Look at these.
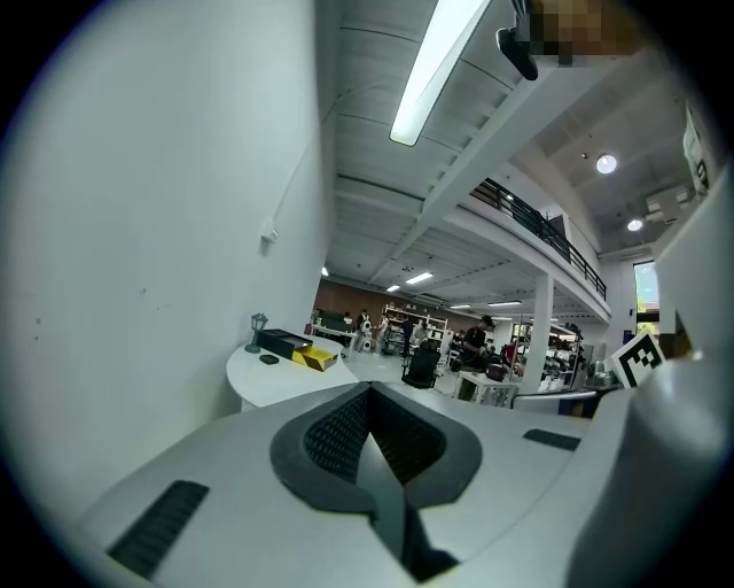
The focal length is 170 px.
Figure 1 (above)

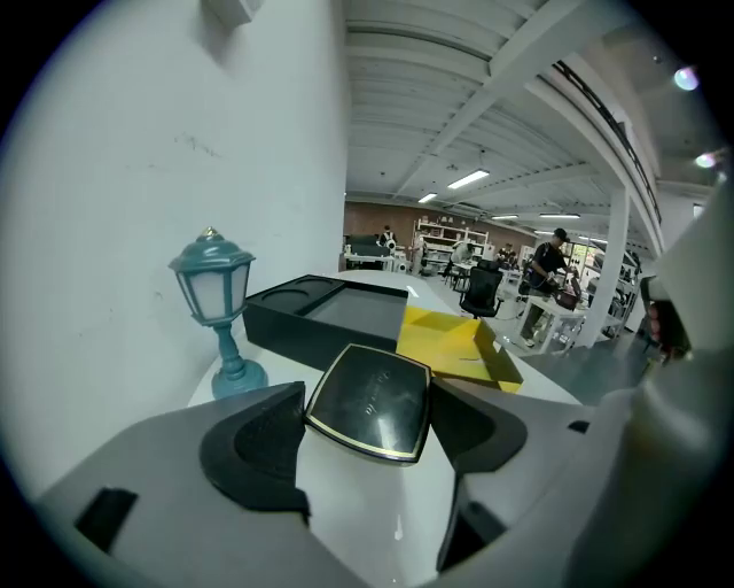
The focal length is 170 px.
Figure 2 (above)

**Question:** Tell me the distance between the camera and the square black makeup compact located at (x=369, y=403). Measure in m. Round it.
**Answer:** 0.1

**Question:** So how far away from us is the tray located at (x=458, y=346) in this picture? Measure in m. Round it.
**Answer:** 0.3

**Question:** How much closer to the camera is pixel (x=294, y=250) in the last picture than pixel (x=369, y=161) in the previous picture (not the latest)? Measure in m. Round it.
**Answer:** 1.0

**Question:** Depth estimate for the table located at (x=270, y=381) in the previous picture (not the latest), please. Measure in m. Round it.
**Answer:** 0.5

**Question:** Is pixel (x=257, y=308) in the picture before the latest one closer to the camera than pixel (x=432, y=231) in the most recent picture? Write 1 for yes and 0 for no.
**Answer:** 1

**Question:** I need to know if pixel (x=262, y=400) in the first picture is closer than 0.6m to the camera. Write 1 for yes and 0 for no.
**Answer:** 1

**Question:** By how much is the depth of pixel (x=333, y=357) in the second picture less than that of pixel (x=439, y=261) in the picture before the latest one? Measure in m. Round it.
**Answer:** 3.5

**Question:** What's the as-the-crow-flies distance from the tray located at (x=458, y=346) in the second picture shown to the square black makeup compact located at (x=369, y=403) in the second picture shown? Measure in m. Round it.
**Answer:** 0.3

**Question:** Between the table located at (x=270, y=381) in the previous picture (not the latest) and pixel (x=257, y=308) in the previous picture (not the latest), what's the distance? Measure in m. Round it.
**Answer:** 0.5

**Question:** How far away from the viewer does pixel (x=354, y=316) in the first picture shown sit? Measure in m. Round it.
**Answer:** 5.1

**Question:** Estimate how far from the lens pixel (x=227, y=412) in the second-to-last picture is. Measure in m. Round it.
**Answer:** 0.6

